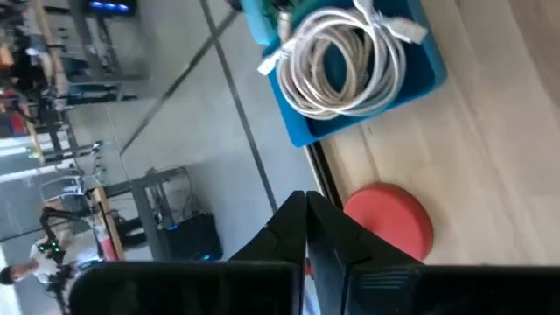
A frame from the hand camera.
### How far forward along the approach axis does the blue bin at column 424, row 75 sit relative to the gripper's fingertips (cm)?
30.1 cm.

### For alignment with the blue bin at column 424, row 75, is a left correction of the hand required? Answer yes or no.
No.

